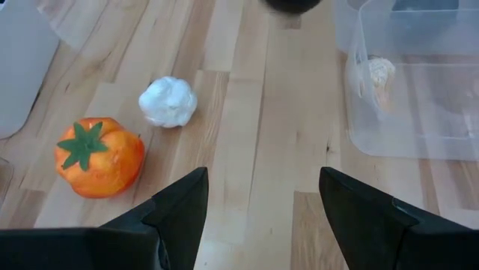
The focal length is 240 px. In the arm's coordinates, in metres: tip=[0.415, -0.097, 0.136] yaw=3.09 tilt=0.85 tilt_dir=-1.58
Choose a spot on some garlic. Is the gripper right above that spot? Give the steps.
Garlic: at (168, 100)
Where the gripper would land: (261, 227)
Gap right in the picture ≈ -0.090 m
Gap up in the picture ≈ 0.118 m
Picture right, in the arm's axes = (cos(yaw), sin(yaw)) = (cos(3.09), sin(3.09)) = (-0.999, 0.052)
Picture up, in the arm's axes = (-sin(yaw), cos(yaw)) = (-0.052, -0.999)
Move = gap right · picture right + gap up · picture up = -0.090 · (-0.999, 0.052) + 0.118 · (-0.052, -0.999) = (0.084, -0.123) m
New position = tip + move = (0.415, -0.097) + (0.084, -0.123) = (0.499, -0.220) m
Distance to move = √(0.084² + (-0.123)²) = 0.149 m
Lined up (within 0.02 m)? 0.149 ≥ 0.02, so no
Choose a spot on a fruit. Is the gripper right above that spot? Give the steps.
Fruit: at (99, 149)
Where the gripper would land: (261, 227)
Gap right in the picture ≈ -0.141 m
Gap up in the picture ≈ 0.057 m
Picture right, in the arm's axes = (cos(yaw), sin(yaw)) = (cos(3.09), sin(3.09)) = (-0.999, 0.052)
Picture up, in the arm's axes = (-sin(yaw), cos(yaw)) = (-0.052, -0.999)
Move = gap right · picture right + gap up · picture up = -0.141 · (-0.999, 0.052) + 0.057 · (-0.052, -0.999) = (0.138, -0.064) m
New position = tip + move = (0.415, -0.097) + (0.138, -0.064) = (0.553, -0.161) m
Distance to move = √(0.138² + (-0.064)²) = 0.152 m
Lined up (within 0.02 m)? 0.152 ≥ 0.02, so no
